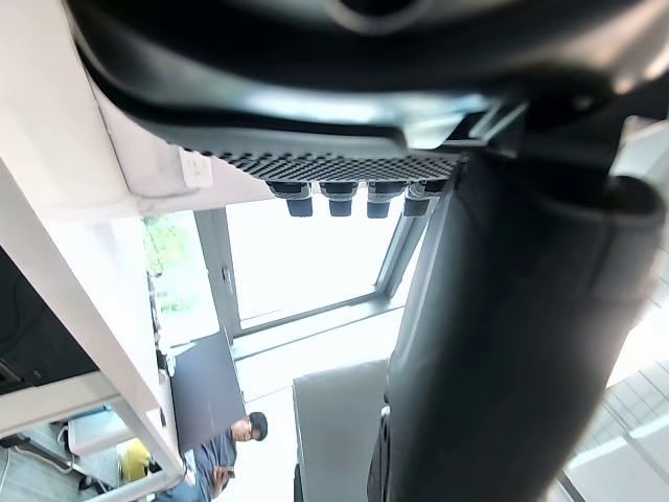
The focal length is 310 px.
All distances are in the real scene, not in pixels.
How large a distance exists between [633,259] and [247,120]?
0.196 feet

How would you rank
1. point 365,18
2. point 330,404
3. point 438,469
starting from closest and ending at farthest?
point 365,18 < point 438,469 < point 330,404

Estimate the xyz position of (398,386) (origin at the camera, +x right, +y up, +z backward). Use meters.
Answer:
(0.011, -0.026, -0.068)

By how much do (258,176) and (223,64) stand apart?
0.05 meters

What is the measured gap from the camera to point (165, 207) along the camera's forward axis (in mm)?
923

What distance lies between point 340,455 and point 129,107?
0.16 meters

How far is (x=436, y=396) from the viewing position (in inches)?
2.24

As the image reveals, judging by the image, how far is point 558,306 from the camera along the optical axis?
4.5 centimetres

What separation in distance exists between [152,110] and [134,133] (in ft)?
2.88

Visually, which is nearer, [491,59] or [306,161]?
[491,59]

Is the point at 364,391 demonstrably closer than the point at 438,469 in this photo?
No

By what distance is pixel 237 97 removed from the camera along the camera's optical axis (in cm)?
4.7

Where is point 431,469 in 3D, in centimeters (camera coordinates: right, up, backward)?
(1.6, -3.9, -6.0)

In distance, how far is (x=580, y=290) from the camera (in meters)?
0.04

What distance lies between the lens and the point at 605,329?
44 mm

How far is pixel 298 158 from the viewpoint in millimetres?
67

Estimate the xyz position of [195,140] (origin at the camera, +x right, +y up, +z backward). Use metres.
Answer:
(-0.028, 0.023, -0.057)

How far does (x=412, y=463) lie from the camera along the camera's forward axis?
6.3cm

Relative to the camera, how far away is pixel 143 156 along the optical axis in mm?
785

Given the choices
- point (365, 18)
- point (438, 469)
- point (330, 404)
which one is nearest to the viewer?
point (365, 18)

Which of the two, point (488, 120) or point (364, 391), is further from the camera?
point (364, 391)

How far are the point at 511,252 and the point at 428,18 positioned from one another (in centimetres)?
3.2

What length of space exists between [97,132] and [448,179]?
2.956ft
